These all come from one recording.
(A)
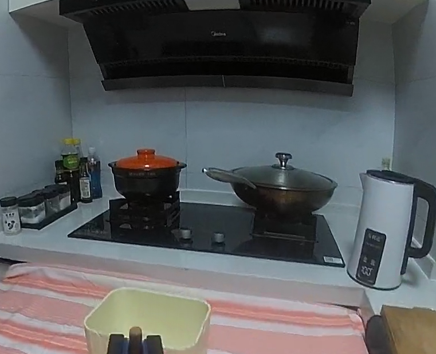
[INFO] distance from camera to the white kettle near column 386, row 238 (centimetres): 69
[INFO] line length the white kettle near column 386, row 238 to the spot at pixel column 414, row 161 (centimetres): 46
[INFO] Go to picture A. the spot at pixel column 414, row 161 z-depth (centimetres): 101
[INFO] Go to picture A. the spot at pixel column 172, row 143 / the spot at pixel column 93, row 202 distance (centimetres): 38
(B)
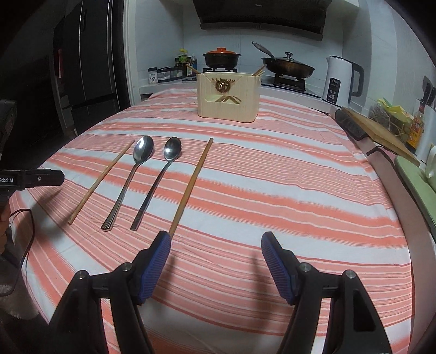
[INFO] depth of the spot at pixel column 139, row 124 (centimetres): 42
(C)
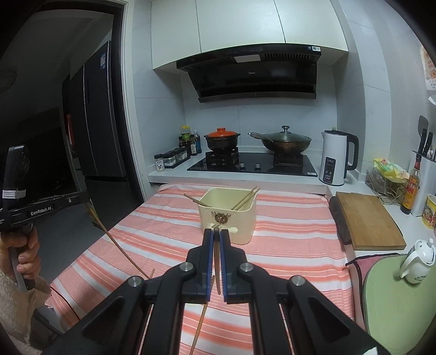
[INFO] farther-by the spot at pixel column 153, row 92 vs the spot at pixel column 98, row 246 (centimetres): 47
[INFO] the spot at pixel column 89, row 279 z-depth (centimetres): 36
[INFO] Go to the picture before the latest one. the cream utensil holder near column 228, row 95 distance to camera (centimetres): 37
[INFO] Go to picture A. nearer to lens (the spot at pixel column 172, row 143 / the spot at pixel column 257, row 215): spot at pixel column 257, row 215
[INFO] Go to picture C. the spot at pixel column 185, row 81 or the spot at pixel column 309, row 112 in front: spot at pixel column 309, row 112
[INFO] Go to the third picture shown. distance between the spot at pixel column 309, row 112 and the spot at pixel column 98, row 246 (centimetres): 149
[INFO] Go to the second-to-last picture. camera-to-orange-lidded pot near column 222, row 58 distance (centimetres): 78
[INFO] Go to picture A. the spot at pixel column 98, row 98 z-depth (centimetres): 135
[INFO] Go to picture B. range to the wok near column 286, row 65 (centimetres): 64
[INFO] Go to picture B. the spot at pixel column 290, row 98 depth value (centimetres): 61
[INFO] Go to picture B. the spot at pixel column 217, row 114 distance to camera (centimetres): 42
